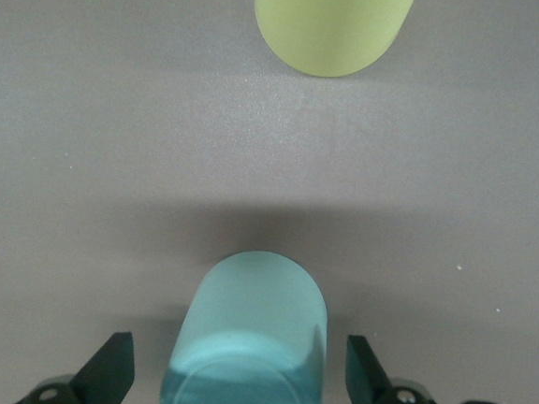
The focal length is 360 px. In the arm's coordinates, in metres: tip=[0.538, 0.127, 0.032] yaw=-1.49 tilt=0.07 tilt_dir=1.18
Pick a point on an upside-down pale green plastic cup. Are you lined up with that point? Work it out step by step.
Upside-down pale green plastic cup: pixel (245, 353)
Spot straight below the gripper: (243, 344)
Error right in the image: about 0.008 m
Error up in the image: about 0.018 m, after correcting for the viewing angle (in raw pixels, the point is below the landing spot)
Image right, in the arm's axes = (cos(yaw), sin(yaw)) = (cos(-1.49), sin(-1.49)) = (0.081, -0.997)
Image up, in the arm's axes = (-sin(yaw), cos(yaw)) = (0.997, 0.081)
Move = error right * image right + error up * image up = 0.008 * (0.081, -0.997) + 0.018 * (0.997, 0.081) = (0.019, -0.007) m
Target = tip + move = (0.538, 0.127) + (0.019, -0.007) = (0.557, 0.120) m
Distance to move = sqrt(0.019^2 + (-0.007)^2) = 0.02025 m
Lined up (within 0.02 m)? 0.02025 >= 0.02, so no
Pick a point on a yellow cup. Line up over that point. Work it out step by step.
Yellow cup: pixel (335, 23)
Spot straight below the gripper: (243, 344)
Error right in the image: about 0.040 m
Error up in the image: about 0.133 m
Image right, in the arm's axes = (cos(yaw), sin(yaw)) = (cos(-1.49), sin(-1.49)) = (0.081, -0.997)
Image up, in the arm's axes = (-sin(yaw), cos(yaw)) = (0.997, 0.081)
Move = error right * image right + error up * image up = 0.040 * (0.081, -0.997) + 0.133 * (0.997, 0.081) = (0.136, -0.029) m
Target = tip + move = (0.538, 0.127) + (0.136, -0.029) = (0.674, 0.098) m
Distance to move = sqrt(0.136^2 + (-0.029)^2) = 0.139 m
Lined up before the move (within 0.02 m)? 0.139 >= 0.02, so no
